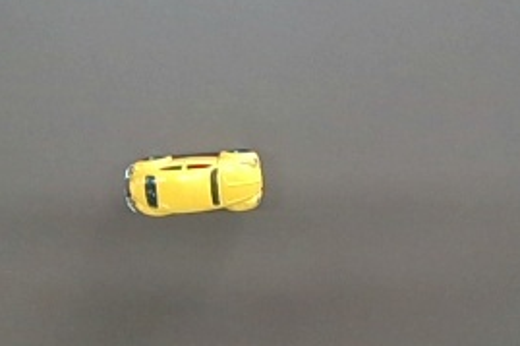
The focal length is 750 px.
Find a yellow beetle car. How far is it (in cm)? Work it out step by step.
Location: (174, 184)
Endpoints: (125, 186), (262, 179)
Span in the image = sqrt((262 - 125)^2 + (186 - 179)^2) = 137 px
Physical span: about 10.8 cm
Distance = focal length * physical span / span in the image = 750 * 10.8 / 137 = 59.1 cm
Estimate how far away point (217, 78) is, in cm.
60.1
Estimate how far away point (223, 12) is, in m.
0.591
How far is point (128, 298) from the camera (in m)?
0.636
